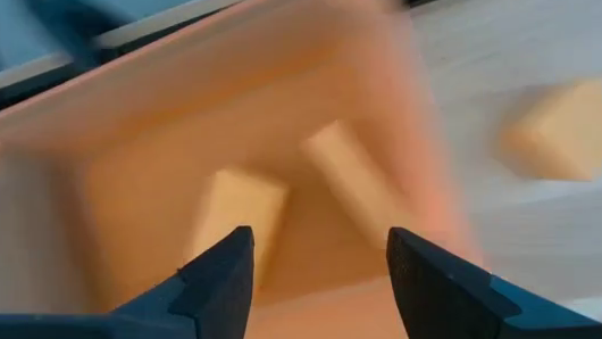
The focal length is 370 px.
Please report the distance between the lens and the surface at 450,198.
17.3 centimeters from the camera.
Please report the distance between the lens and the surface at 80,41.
18.5 centimeters from the camera.
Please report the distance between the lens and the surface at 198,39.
13.4 centimeters from the camera.
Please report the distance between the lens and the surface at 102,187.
19.8 centimeters from the camera.
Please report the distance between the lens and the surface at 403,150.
17.7 centimeters from the camera.
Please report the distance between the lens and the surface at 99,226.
19.8 centimeters from the camera.
